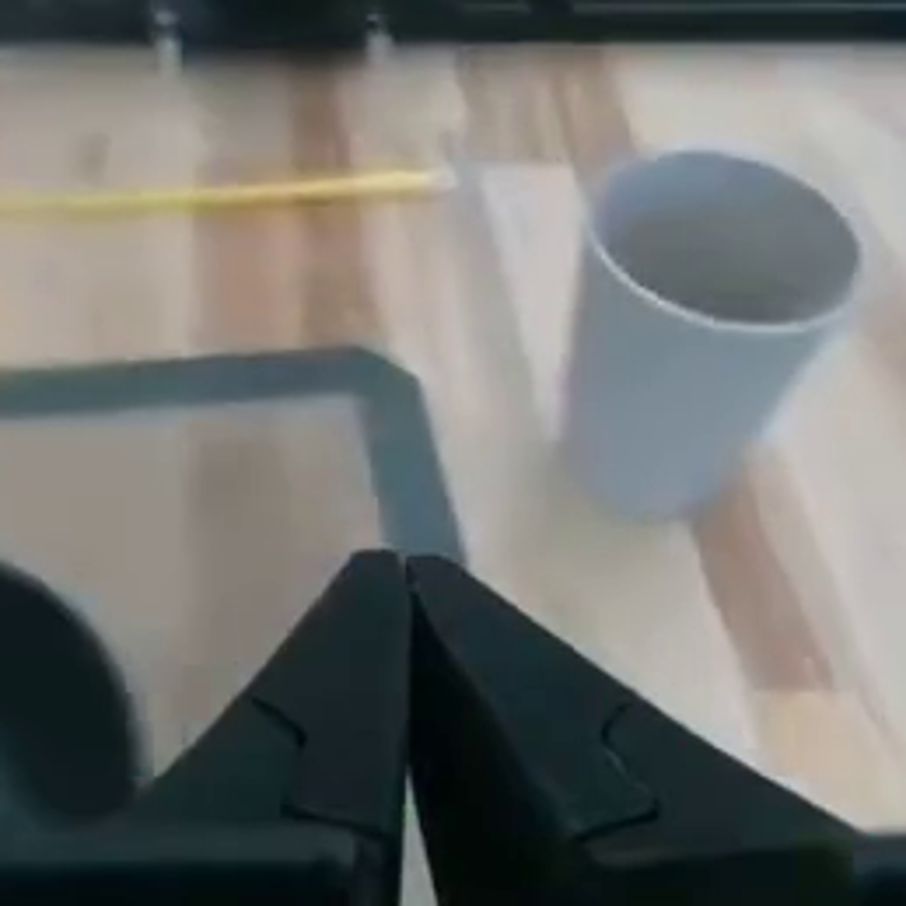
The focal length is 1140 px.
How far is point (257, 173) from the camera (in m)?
0.507
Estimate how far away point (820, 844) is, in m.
0.037
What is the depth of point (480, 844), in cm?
7.7
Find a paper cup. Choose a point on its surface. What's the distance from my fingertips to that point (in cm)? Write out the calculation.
Where the fingertips would meet: pixel (407, 595), depth ≈ 10.9 cm
Paper cup: pixel (701, 327), depth ≈ 30.6 cm
Forward = object depth - fingertip depth = 30.6 - 10.9 = 19.7 cm
Right of the fingertips ≈ 9.9 cm
Down from the fingertips ≈ -3.9 cm
Total distance = √(forward² + right² + down²) = √(19.7² + 9.9² + (-3.9)²) = 22.4 cm
